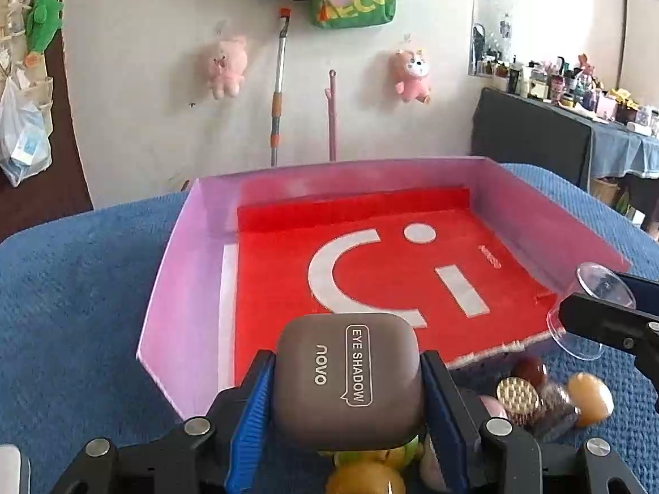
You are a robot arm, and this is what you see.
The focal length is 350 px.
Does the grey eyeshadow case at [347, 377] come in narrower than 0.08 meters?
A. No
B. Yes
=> B. Yes
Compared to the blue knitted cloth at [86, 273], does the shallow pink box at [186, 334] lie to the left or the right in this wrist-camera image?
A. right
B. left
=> A. right
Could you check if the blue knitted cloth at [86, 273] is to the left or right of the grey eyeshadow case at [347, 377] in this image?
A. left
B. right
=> A. left
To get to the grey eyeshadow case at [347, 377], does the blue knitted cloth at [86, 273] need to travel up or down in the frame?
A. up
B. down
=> B. down
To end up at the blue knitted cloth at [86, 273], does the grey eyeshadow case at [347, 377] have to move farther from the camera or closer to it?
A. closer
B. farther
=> B. farther
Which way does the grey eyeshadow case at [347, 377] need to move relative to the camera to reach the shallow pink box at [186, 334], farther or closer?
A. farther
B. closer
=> A. farther
